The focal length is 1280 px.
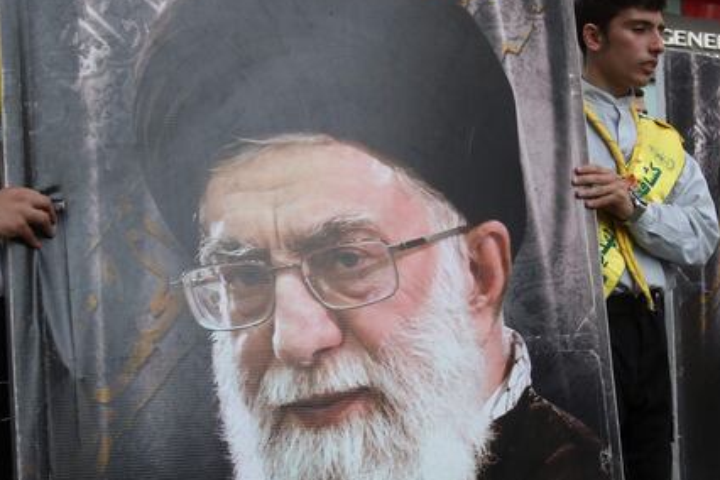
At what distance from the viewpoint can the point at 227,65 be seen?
2.48 metres

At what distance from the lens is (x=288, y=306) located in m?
2.47

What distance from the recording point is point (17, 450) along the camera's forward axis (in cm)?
224

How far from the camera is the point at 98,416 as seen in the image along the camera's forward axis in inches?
91.1

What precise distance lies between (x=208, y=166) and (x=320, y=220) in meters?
0.25

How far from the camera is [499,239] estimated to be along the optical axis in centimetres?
274

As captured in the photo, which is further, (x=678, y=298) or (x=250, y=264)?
(x=678, y=298)

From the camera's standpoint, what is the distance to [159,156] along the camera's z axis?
2407 millimetres

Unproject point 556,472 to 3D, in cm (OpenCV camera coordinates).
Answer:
(42, 50, 274)

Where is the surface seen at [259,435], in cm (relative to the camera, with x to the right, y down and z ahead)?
(-19, 37, 243)

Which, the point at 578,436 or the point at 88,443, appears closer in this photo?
the point at 88,443

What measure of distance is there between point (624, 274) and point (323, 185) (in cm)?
112

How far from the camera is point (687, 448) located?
5026mm

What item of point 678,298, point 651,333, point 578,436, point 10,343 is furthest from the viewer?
point 678,298

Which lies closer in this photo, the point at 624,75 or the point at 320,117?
the point at 320,117

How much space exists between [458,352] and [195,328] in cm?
57

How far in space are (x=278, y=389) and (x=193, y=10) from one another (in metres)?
0.74

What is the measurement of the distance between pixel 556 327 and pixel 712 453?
8.39ft

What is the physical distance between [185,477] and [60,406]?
0.27m

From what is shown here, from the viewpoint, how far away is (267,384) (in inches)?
96.1

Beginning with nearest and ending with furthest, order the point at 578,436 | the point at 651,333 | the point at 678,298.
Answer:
the point at 578,436 → the point at 651,333 → the point at 678,298

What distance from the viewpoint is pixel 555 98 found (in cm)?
287

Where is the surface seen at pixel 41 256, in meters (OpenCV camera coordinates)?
(-0.57, 0.03, 2.33)
